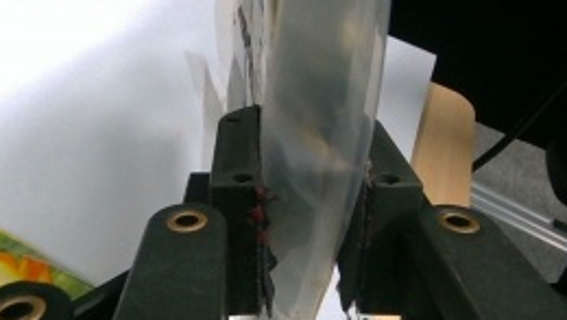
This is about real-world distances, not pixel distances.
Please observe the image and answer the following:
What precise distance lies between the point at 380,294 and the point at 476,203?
127.6 centimetres

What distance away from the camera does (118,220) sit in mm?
248

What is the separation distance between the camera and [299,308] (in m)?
0.09

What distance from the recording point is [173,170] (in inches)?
11.06

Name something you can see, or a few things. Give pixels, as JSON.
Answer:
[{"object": "clear film", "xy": [321, 35]}]

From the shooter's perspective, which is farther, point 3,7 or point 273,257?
point 3,7

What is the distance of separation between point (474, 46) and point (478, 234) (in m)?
1.02

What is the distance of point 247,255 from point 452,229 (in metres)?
0.03

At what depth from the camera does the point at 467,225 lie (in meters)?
0.07

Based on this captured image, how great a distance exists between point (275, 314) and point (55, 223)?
188mm

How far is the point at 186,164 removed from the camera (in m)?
0.29

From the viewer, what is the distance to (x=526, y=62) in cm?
99.1

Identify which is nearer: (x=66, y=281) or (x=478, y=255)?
(x=478, y=255)

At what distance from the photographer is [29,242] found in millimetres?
226

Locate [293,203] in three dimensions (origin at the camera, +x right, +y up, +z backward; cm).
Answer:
(0.1, -0.7, -8.0)

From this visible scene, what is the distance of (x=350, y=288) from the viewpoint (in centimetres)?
8.4

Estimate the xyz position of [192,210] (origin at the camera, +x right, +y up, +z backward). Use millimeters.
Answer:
(-14, -8, -73)

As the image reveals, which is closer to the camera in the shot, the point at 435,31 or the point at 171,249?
the point at 171,249
